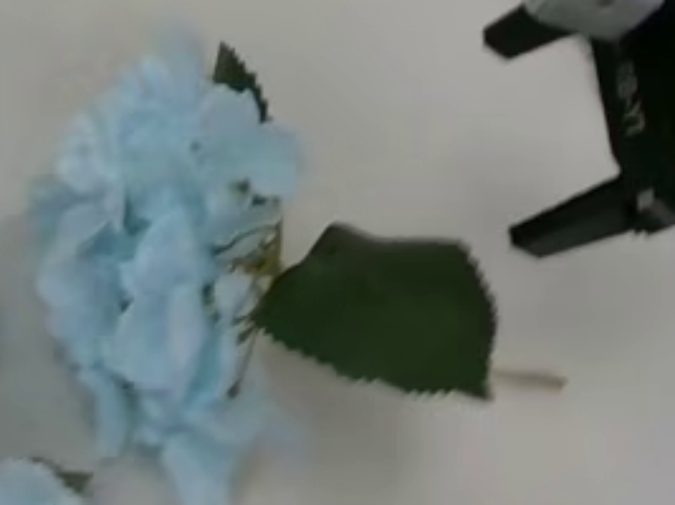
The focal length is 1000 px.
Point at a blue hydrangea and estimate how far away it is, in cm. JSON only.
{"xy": [152, 223], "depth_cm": 34.5}
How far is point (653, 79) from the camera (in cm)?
35.2
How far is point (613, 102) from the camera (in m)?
0.363
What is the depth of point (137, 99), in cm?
36.3
